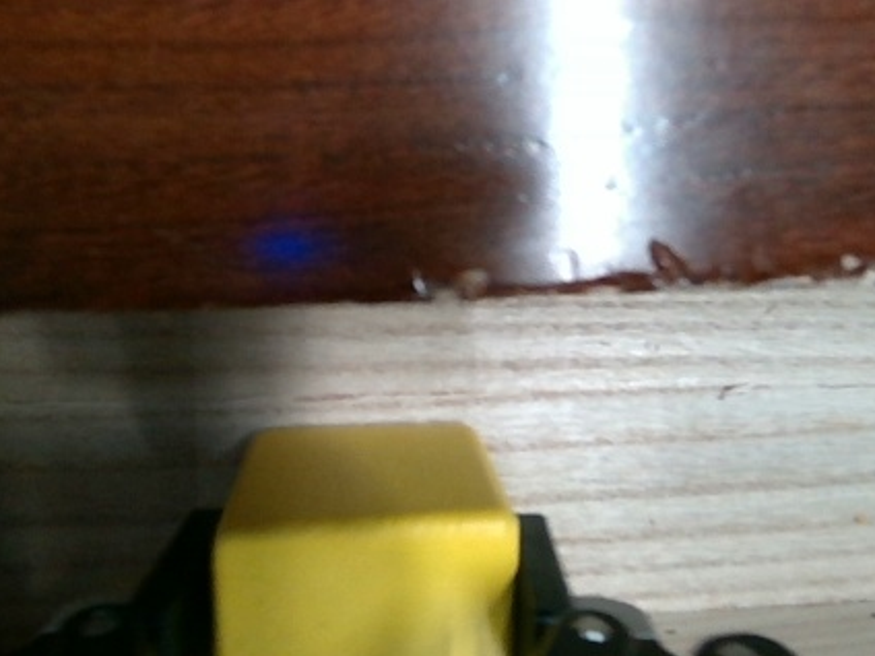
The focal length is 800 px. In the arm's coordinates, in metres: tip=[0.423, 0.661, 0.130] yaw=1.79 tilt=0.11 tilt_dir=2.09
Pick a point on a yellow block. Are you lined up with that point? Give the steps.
Yellow block: at (368, 539)
Going straight down, the gripper lands at: (373, 555)
Offset right in the picture ≈ -0.003 m
Offset up in the picture ≈ 0.019 m
Picture right, in the arm's axes = (cos(yaw), sin(yaw)) = (cos(1.79), sin(1.79)) = (-0.217, 0.976)
Picture up, in the arm's axes = (-sin(yaw), cos(yaw)) = (-0.976, -0.217)
Move = offset right × picture right + offset up × picture up = -0.003 × (-0.217, 0.976) + 0.019 × (-0.976, -0.217) = (-0.018, -0.007) m
Target = tip + move = (0.423, 0.661) + (-0.018, -0.007) = (0.405, 0.654) m
Length of the move = √((-0.018)² + (-0.007)²) = 0.019 m
Lined up (within 0.02 m)? 0.019 < 0.02, so yes
